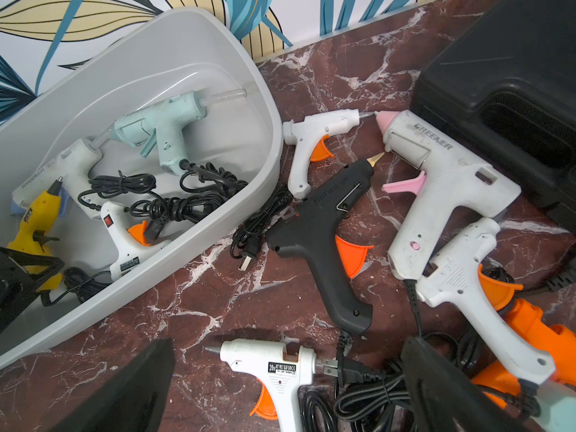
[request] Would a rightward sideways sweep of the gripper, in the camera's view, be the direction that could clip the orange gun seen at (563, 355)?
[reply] Yes.
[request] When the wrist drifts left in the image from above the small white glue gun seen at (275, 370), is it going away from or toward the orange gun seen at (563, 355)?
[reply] Away from.
